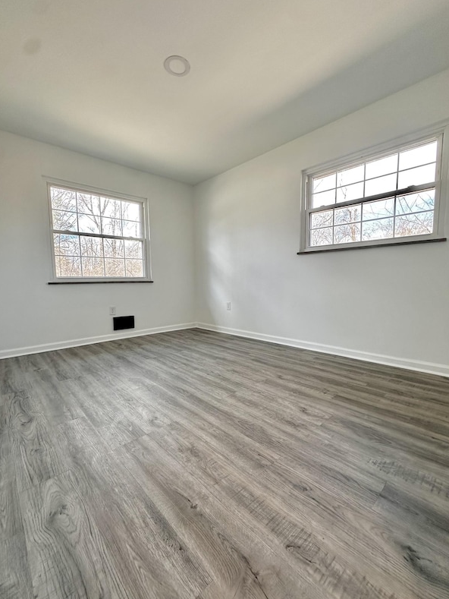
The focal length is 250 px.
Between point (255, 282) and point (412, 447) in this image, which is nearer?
point (412, 447)

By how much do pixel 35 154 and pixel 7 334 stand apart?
2249mm

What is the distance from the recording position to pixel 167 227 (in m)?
4.41

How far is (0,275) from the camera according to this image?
9.67 feet

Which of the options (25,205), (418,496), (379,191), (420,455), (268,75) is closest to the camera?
(418,496)

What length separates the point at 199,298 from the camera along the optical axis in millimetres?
4764

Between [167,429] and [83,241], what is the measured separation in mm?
3125

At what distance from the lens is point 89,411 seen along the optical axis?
1.70m

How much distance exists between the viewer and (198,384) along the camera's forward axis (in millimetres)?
2127

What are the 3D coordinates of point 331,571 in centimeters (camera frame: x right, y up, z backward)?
(32, -81, -72)

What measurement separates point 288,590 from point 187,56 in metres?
3.04

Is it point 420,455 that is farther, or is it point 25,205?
point 25,205

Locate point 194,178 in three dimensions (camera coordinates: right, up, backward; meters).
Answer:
(-0.53, 2.12, -4.40)

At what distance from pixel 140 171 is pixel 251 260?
231cm

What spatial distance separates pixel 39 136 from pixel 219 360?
3454 mm

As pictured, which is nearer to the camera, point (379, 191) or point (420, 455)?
point (420, 455)

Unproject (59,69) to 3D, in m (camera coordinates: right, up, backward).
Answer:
(-1.36, 1.89, -2.08)

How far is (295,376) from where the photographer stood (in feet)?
7.48

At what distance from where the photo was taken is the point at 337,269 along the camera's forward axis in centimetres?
286

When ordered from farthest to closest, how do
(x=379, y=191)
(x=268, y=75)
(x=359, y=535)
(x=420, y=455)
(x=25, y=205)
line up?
(x=25, y=205), (x=379, y=191), (x=268, y=75), (x=420, y=455), (x=359, y=535)

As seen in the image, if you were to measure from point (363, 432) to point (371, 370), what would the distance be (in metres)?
1.16

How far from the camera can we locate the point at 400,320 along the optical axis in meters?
2.44

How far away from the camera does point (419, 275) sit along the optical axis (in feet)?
7.58
